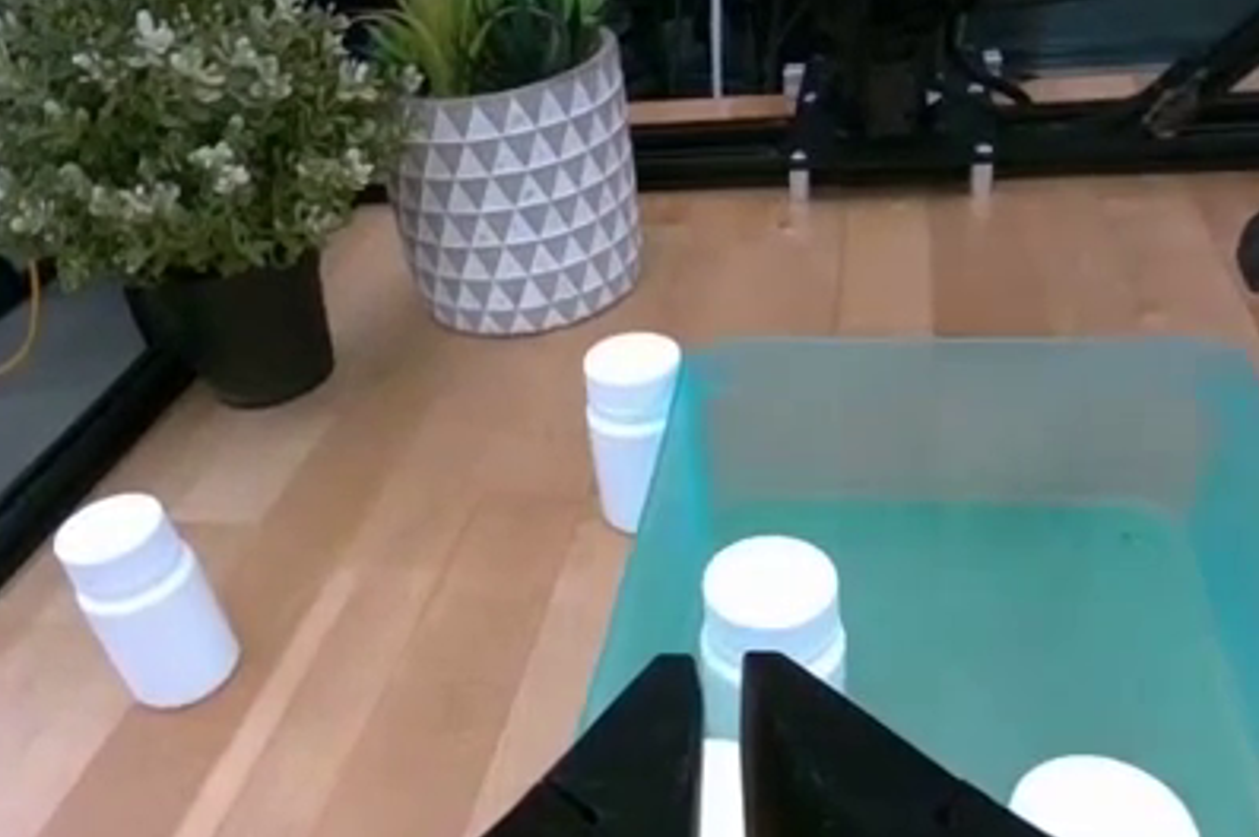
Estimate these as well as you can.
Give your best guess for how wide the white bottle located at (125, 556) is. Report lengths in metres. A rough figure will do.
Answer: 0.04 meters
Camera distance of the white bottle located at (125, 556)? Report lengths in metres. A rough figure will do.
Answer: 0.33 meters
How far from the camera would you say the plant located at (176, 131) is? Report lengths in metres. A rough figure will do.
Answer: 0.40 meters
